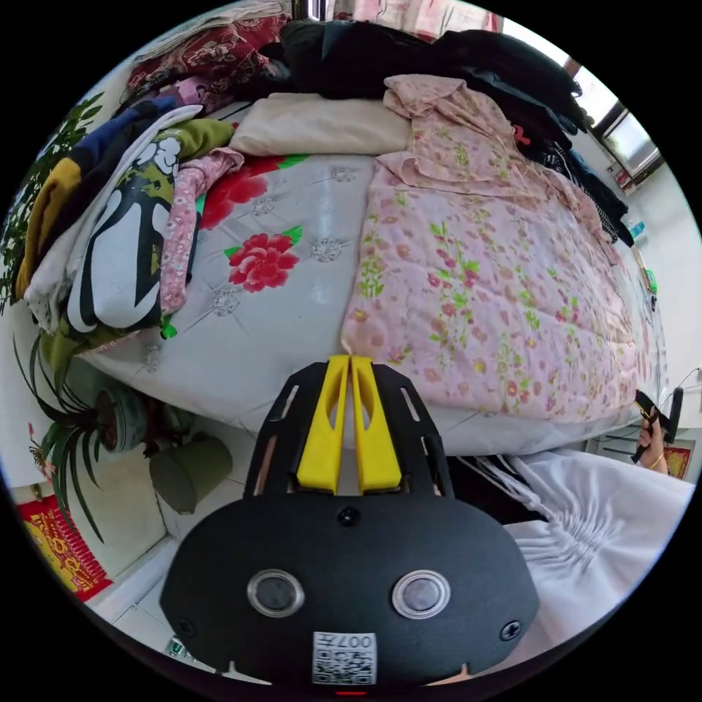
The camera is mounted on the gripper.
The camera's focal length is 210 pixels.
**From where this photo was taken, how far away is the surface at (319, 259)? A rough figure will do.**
8 in

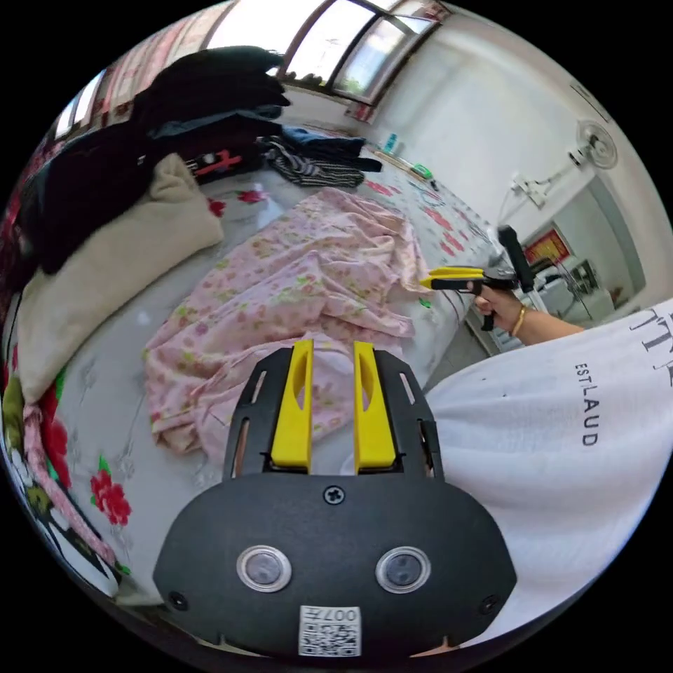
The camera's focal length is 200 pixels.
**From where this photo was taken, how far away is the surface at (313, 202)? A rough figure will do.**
18 in

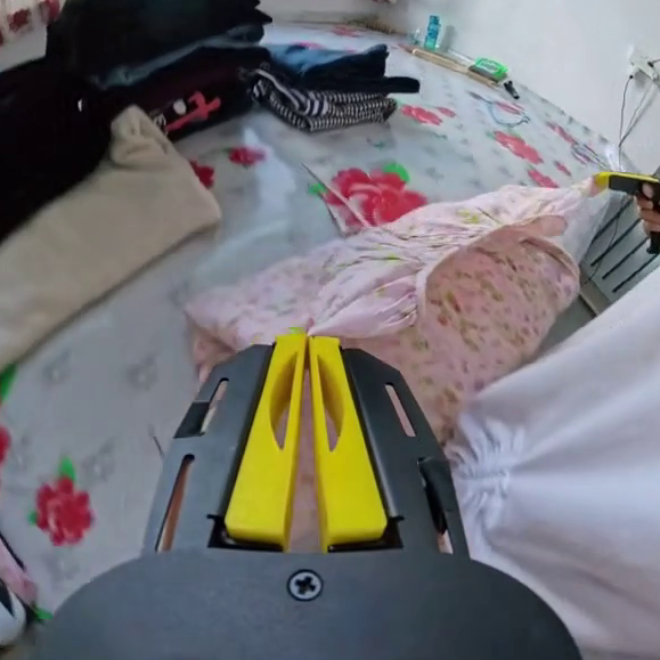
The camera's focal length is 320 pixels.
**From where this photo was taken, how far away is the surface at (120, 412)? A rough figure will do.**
12 in

